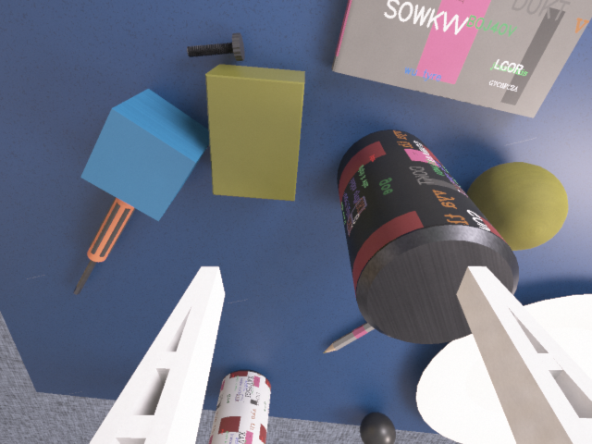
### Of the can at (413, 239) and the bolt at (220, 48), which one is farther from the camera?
bolt

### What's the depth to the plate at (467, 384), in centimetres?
36.7

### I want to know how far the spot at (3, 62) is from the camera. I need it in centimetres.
21.3

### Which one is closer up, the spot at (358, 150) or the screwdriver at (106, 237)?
spot at (358, 150)

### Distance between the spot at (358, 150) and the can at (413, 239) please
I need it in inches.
4.0

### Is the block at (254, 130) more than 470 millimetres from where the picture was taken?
No.

